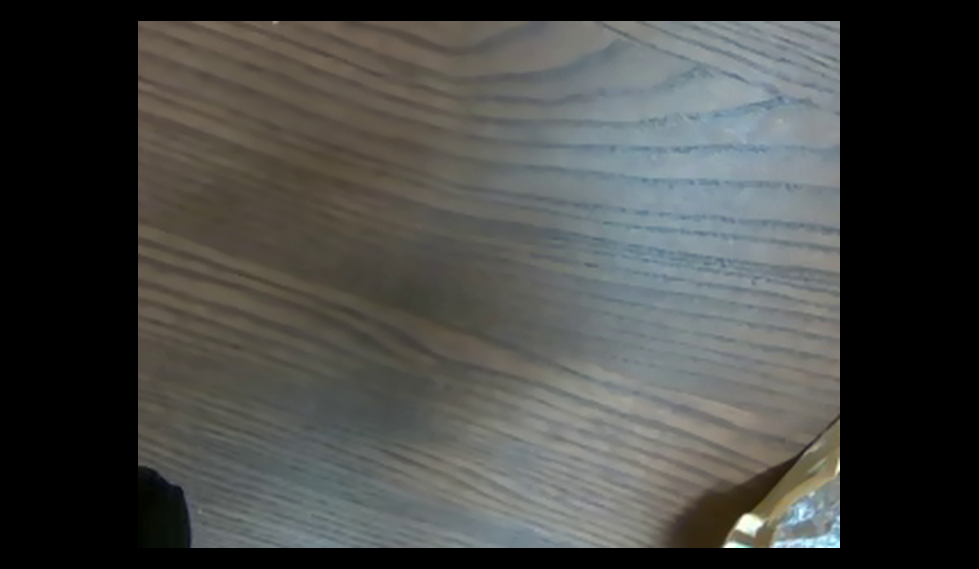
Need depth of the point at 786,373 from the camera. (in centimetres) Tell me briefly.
Close to 29 cm.
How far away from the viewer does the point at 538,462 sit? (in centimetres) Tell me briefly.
Approximately 29 cm.
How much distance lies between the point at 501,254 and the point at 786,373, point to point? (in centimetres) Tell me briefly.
approx 12 cm
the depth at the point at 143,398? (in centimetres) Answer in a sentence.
The camera is 29 cm from the point at 143,398.
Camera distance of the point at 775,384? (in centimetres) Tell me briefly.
29 cm from the camera.
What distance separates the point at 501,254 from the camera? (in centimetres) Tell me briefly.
28 cm.
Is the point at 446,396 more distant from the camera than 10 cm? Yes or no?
yes
